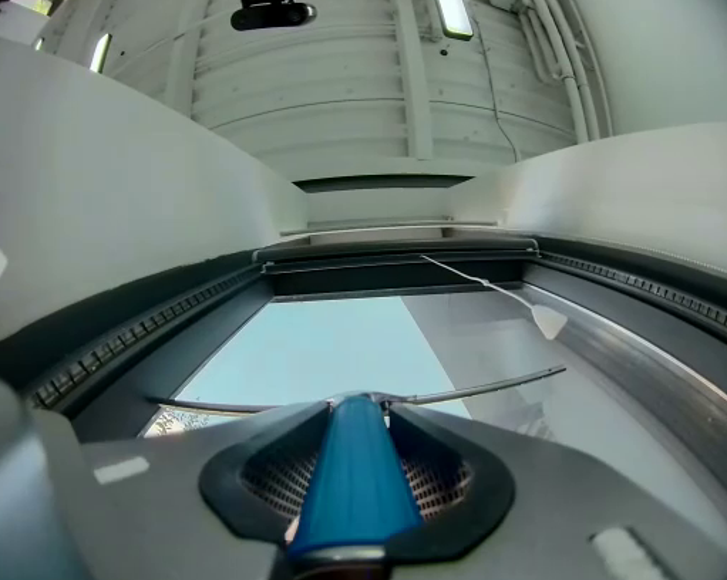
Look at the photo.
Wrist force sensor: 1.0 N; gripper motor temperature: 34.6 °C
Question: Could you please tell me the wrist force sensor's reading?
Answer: The wrist force sensor reads 1.0 N.

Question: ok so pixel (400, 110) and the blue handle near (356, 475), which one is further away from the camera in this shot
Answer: pixel (400, 110)

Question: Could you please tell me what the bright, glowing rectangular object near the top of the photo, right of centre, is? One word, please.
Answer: Light

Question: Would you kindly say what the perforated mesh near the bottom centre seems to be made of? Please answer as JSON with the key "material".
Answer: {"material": "metal"}

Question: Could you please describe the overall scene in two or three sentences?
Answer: This is a wide-angle indoor view, with a blue ridged object set in a grey and black mount in the foreground. Behind it is a dark-framed area with a pale, shiny surface and a white-tipped tag on a thin line, flanked by plain white panels. A white ceiling with beams, pipes and lights is visible at the top.

